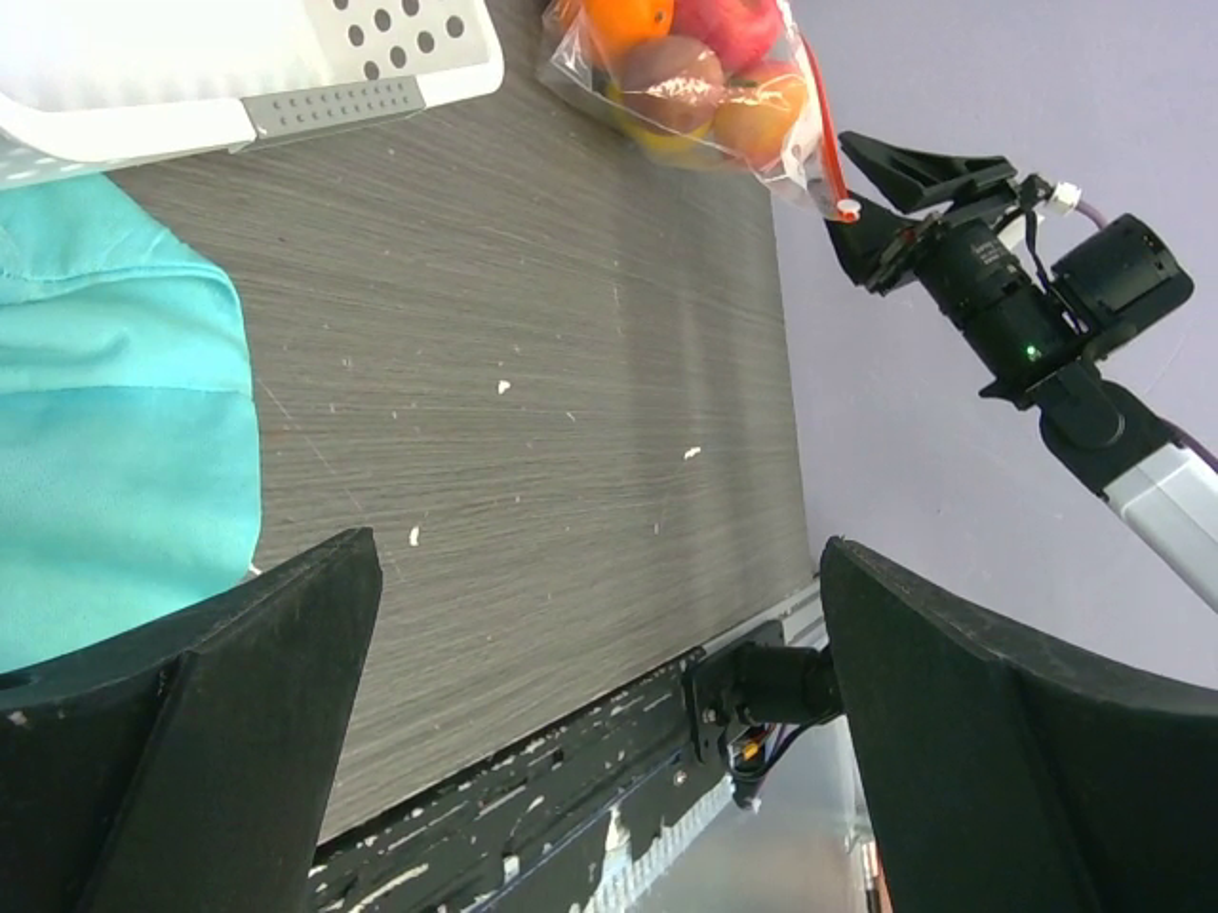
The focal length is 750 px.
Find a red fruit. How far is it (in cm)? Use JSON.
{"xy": [737, 29], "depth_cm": 48.7}
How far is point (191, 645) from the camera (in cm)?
8.6
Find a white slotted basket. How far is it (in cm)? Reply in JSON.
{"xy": [117, 84], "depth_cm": 25.5}
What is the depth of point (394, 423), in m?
0.347
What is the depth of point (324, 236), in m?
0.324
